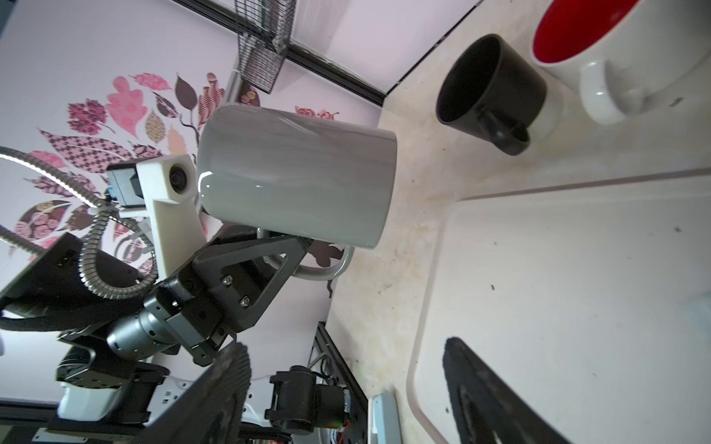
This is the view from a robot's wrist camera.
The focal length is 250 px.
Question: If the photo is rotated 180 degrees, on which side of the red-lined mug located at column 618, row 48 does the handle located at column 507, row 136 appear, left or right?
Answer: right

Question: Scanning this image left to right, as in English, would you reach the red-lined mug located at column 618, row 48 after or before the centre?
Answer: after

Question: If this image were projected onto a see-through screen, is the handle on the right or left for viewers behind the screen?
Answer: left

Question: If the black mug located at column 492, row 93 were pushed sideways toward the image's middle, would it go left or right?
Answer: left

